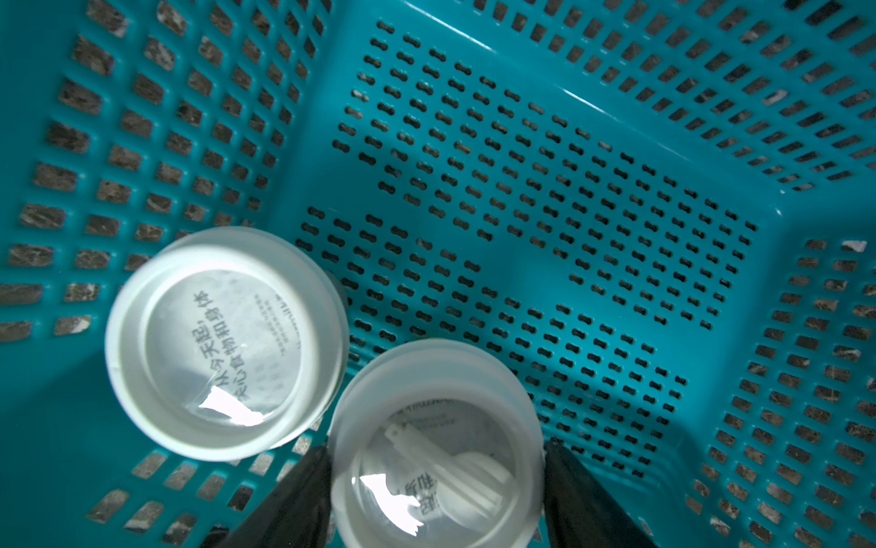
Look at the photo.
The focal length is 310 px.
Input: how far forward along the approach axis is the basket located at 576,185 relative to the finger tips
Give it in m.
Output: 0.121 metres.
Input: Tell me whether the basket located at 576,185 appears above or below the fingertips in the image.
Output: Above.
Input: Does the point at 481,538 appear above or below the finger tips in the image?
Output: Below.
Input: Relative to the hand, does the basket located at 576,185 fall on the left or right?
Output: Right.
